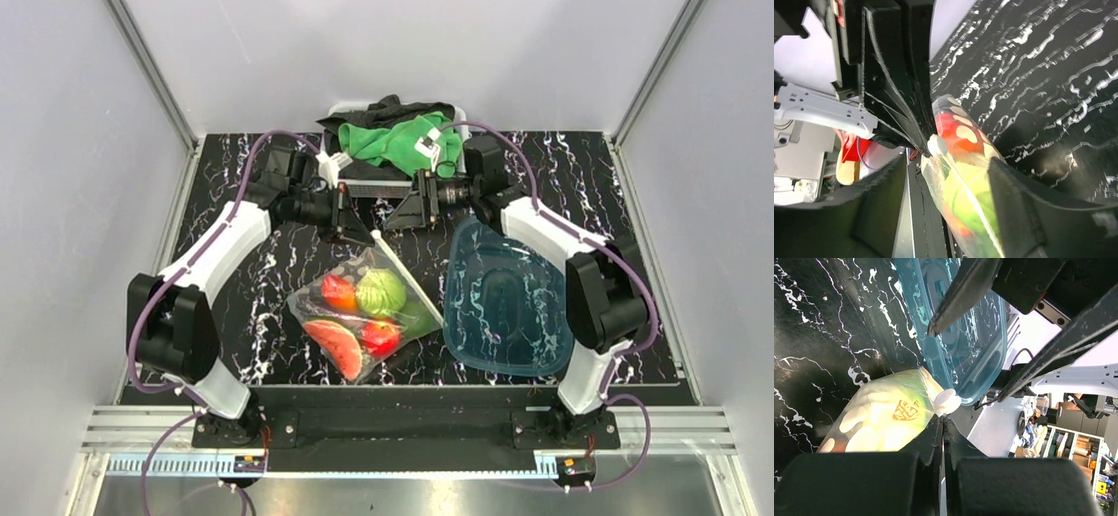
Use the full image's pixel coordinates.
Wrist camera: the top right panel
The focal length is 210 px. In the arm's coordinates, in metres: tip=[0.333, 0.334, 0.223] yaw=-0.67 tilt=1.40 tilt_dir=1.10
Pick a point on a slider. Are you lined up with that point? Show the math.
Slider: at (937, 145)
Where the gripper would land if it went straight down: (1070, 189)
Gap right in the picture ≈ -0.019 m
Gap up in the picture ≈ 0.018 m
Picture right, in the arm's axes = (cos(yaw), sin(yaw)) = (cos(-0.67), sin(-0.67)) = (0.784, -0.621)
Picture up, in the arm's axes = (-sin(yaw), cos(yaw)) = (0.621, 0.784)
Move = gap right × picture right + gap up × picture up = -0.019 × (0.784, -0.621) + 0.018 × (0.621, 0.784) = (-0.004, 0.026) m
New position = tip + move = (0.333, 0.334) + (-0.004, 0.026) = (0.329, 0.360) m
Length of the move = √((-0.004)² + 0.026²) = 0.026 m
Lined up (within 0.02 m)? 0.026 ≥ 0.02, so no
